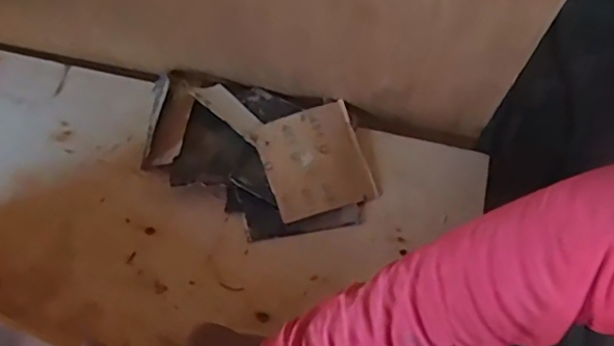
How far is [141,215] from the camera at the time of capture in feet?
1.910

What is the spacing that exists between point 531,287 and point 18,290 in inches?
17.68

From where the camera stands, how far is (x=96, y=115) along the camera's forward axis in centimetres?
63.2

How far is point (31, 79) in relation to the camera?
64.8 centimetres

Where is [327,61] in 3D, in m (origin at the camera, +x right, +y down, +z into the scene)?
(0.020, -0.105, 0.547)

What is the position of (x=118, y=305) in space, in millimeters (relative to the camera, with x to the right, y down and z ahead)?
(-173, 123, 543)

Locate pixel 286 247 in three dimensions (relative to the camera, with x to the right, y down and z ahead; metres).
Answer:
(-0.020, 0.072, 0.568)

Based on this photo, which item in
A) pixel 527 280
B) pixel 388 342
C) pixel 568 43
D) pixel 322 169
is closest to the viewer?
pixel 527 280

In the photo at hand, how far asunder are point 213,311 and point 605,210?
36.2 centimetres

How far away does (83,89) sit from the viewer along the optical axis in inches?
25.32

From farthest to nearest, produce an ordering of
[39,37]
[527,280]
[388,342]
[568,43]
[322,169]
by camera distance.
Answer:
[568,43]
[39,37]
[322,169]
[388,342]
[527,280]

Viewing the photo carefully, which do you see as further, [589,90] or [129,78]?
[589,90]

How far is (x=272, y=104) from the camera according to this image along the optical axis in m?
0.619

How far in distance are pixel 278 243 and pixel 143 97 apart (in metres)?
0.225

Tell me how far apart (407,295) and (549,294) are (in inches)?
3.58

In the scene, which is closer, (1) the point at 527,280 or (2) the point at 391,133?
(1) the point at 527,280

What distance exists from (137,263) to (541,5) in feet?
1.360

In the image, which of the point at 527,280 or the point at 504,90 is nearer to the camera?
the point at 527,280

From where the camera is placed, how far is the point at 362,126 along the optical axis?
63.1cm

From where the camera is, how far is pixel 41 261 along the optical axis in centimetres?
55.8

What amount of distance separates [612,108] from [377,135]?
1.511m

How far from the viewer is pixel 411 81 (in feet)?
1.798

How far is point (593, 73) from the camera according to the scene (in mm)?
1807
